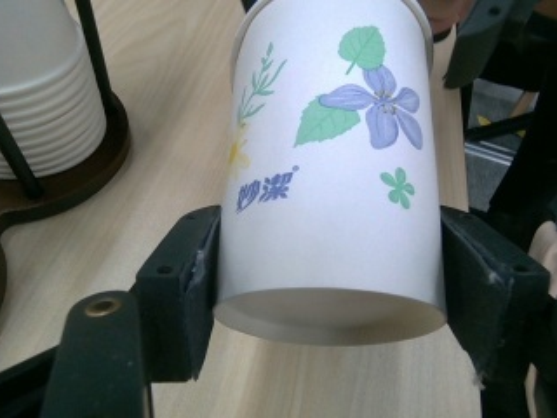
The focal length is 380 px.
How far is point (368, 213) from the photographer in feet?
0.223

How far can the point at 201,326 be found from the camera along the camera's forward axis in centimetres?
7.5

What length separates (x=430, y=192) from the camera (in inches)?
3.05

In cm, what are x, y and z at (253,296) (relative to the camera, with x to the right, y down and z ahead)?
(-0.5, 1.7, 7.2)

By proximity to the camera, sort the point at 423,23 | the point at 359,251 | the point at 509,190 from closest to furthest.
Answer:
1. the point at 359,251
2. the point at 423,23
3. the point at 509,190

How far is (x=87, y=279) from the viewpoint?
0.175 m

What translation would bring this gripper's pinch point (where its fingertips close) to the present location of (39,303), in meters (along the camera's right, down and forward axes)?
(-0.117, 0.034, 0.053)

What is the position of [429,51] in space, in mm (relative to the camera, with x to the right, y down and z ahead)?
(42, -44, 104)

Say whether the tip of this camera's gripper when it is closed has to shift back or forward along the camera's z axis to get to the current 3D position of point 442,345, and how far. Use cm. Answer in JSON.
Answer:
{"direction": "forward", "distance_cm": 7.0}

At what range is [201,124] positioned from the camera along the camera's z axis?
244mm

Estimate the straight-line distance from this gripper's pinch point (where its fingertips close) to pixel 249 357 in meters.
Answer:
0.084

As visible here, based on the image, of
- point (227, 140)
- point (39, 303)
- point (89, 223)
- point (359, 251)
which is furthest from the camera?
point (227, 140)

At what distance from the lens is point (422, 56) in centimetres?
9.0

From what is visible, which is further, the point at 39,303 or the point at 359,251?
the point at 39,303

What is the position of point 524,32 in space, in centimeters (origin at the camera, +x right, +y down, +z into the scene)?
(20.8, -15.0, 31.1)

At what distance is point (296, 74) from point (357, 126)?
0.70 inches

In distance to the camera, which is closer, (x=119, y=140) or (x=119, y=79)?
(x=119, y=140)

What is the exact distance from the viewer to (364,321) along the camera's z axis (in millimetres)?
81

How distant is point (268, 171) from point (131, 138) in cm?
17.8

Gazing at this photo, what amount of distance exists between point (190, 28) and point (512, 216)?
12.60 inches

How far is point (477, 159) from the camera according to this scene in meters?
1.343

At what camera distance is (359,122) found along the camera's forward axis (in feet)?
0.241

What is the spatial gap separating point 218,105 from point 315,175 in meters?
0.203

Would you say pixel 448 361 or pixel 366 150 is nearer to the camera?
pixel 366 150

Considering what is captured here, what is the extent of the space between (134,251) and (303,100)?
0.141 m

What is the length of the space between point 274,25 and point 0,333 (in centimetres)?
16.2

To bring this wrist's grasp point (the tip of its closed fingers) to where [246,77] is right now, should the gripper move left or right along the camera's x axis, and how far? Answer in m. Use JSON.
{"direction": "left", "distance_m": 0.020}
